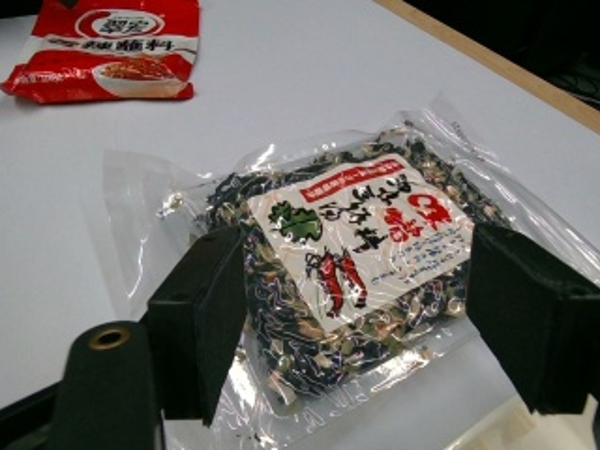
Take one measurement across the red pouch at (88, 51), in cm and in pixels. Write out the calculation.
Physical size ≈ 15.6 cm
Edges: (23, 51), (195, 51)
Size in the image = 195 − 23 = 172 px
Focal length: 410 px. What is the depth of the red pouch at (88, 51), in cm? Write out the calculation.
Depth = focal length × physical size / size in the image = 410 × 15.6 / 172 = 37.2 cm
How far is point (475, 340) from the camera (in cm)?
21.1
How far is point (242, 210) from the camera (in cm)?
24.7
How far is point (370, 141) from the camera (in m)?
0.308
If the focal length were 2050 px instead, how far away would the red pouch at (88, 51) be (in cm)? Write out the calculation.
Depth = focal length × physical size / size in the image = 2050 × 15.6 / 172 = 185.9 cm
